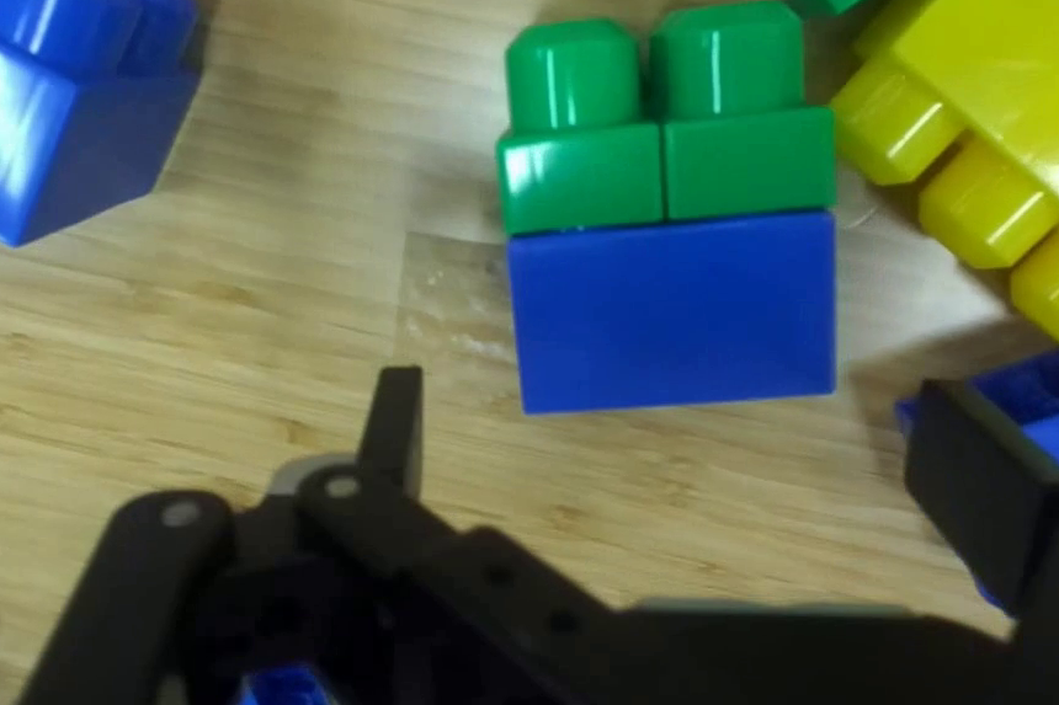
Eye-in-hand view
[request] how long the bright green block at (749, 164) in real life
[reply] ~33 mm
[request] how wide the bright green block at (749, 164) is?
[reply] ~19 mm
